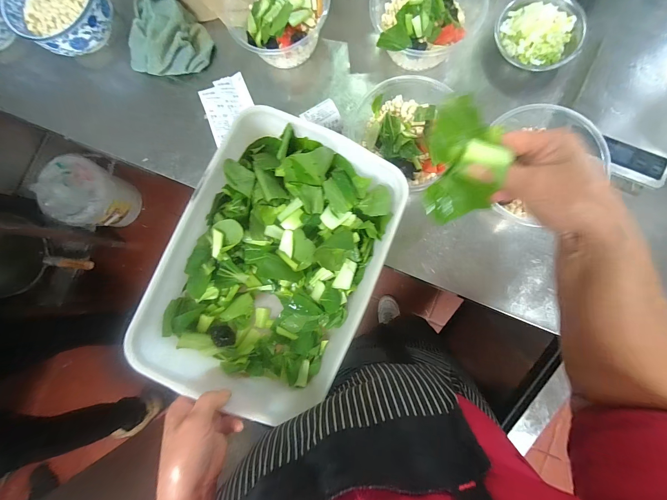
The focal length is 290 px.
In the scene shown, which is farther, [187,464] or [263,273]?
[263,273]

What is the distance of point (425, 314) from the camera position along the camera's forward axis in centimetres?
120.3

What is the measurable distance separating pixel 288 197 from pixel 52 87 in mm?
622

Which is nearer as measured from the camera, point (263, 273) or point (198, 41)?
point (263, 273)

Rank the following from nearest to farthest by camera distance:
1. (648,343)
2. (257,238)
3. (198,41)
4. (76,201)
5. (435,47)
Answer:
(648,343) → (257,238) → (435,47) → (198,41) → (76,201)

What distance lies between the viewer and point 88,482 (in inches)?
24.31

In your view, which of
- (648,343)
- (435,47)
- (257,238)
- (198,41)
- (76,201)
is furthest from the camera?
(76,201)

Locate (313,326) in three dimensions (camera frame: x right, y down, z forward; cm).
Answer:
(-2.7, 10.5, 39.9)

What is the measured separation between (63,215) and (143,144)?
2.745 feet

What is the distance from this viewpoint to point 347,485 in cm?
18.3

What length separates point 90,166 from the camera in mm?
1099

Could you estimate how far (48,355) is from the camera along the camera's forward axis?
1125 millimetres

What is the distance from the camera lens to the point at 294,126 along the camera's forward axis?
0.343 meters

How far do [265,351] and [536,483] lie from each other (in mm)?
292

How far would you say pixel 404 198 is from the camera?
34.1cm

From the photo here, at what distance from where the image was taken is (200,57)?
1.723ft

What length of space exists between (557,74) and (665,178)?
225 millimetres

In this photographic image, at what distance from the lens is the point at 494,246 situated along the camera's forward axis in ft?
1.506

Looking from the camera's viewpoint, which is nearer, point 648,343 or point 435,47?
point 648,343

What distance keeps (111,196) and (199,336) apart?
44.20 inches

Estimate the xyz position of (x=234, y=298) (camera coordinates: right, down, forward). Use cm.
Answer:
(-12.9, 6.3, 37.8)

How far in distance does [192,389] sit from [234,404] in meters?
0.050

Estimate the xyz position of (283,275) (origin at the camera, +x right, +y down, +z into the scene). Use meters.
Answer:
(-0.065, 0.033, 0.379)
